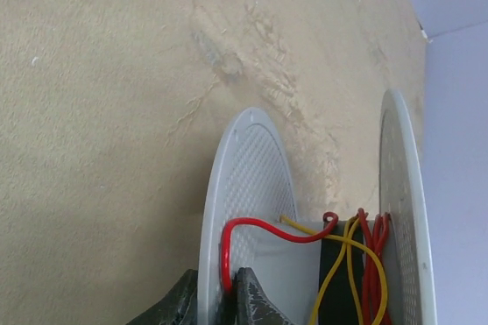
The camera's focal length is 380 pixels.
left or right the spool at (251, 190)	right
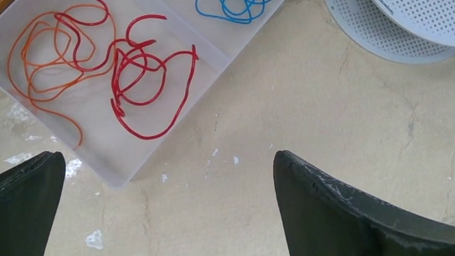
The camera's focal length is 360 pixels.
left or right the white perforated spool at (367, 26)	right
